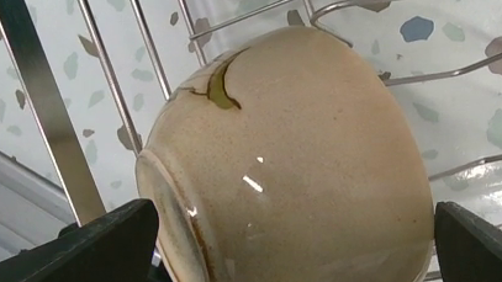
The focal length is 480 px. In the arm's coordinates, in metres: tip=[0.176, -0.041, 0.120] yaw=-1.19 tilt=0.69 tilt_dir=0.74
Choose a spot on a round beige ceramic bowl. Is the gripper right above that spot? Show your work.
Round beige ceramic bowl: at (280, 169)
Where the gripper would land: (293, 216)
Error right in the picture ≈ 0.001 m
Error up in the picture ≈ 0.018 m
Picture right, in the arm's axes = (cos(yaw), sin(yaw)) = (cos(-1.19), sin(-1.19)) = (0.372, -0.928)
Picture up, in the arm's axes = (-sin(yaw), cos(yaw)) = (0.928, 0.372)
Move = error right × picture right + error up × picture up = 0.001 × (0.372, -0.928) + 0.018 × (0.928, 0.372) = (0.017, 0.006) m
Goal = tip + move = (0.176, -0.041) + (0.017, 0.006) = (0.193, -0.035) m
Distance to move = √(0.017² + 0.006²) = 0.018 m
Lined up (within 0.02 m)? 0.018 < 0.02, so yes
